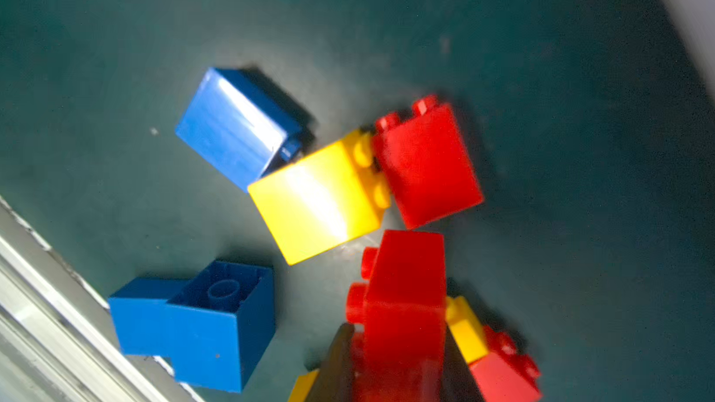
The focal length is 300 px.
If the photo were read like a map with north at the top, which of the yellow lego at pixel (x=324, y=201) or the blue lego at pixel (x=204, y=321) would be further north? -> the yellow lego
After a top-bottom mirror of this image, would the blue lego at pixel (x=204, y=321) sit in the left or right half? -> left
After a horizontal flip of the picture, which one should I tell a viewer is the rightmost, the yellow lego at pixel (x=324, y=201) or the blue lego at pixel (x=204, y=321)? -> the blue lego
